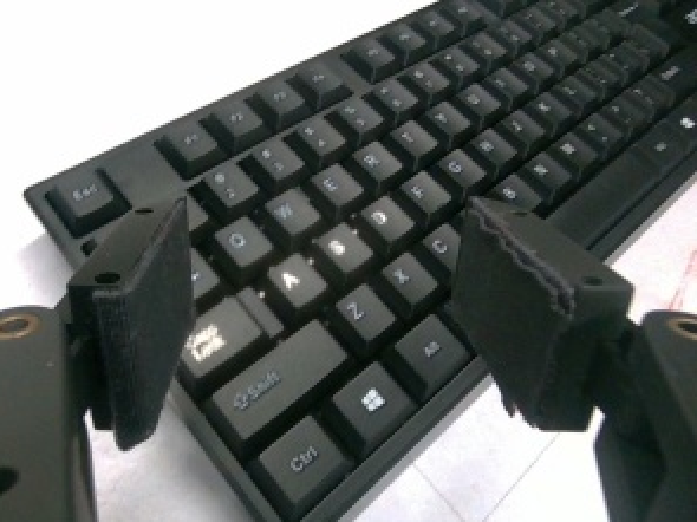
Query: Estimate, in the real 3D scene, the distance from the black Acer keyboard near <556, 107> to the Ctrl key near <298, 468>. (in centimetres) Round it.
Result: 17 centimetres
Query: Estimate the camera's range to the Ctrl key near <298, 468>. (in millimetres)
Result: 122 millimetres
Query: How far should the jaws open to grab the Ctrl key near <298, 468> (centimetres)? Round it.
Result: 2 centimetres
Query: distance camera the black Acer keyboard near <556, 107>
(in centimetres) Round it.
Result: 20 centimetres
